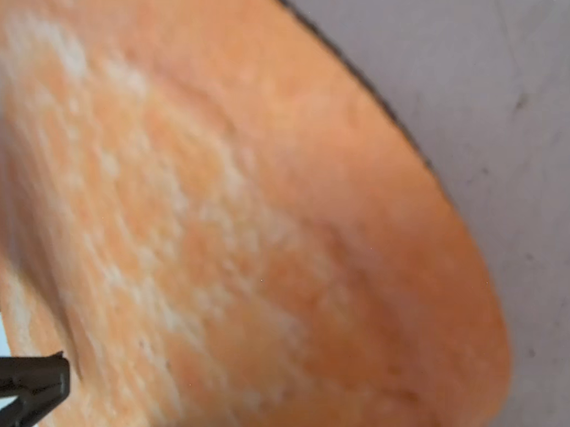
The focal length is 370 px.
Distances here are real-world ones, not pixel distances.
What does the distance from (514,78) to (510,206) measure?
24 mm

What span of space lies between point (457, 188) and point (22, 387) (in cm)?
14.6

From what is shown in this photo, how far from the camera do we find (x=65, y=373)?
0.136m

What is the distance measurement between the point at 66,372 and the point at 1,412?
0.068 ft

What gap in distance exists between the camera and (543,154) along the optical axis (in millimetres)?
74

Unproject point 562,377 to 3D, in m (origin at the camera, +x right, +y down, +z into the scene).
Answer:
(0.062, 0.035, 0.078)

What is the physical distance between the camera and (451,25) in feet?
0.259

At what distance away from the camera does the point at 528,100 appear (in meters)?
0.074

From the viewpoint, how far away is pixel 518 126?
7.6 centimetres

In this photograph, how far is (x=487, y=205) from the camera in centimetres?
8.0

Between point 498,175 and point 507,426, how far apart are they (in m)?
0.057

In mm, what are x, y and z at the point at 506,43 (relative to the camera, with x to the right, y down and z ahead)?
(44, -31, 75)

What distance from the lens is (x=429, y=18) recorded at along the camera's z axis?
8.1cm

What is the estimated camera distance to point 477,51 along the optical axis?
0.077 metres

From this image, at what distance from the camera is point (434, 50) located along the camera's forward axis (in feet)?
0.266

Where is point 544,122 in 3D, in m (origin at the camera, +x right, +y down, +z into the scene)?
(0.052, -0.017, 0.073)

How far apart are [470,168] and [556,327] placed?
3.8 centimetres
